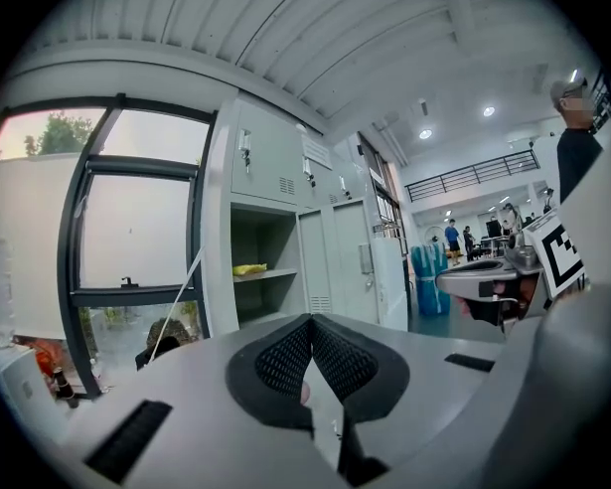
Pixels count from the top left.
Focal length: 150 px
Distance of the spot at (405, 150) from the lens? The camera is separated from the spot at (405, 150) by 472.3 cm.
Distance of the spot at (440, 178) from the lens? The camera is separated from the spot at (440, 178) by 428.8 cm.
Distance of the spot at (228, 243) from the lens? The camera is separated from the spot at (228, 243) by 36.8 cm.
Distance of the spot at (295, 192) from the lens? The camera is separated from the spot at (295, 192) by 56.2 cm.
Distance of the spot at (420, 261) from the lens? The camera is separated from the spot at (420, 261) by 154.9 cm.
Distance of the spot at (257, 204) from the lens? The camera is separated from the spot at (257, 204) by 44.7 cm.
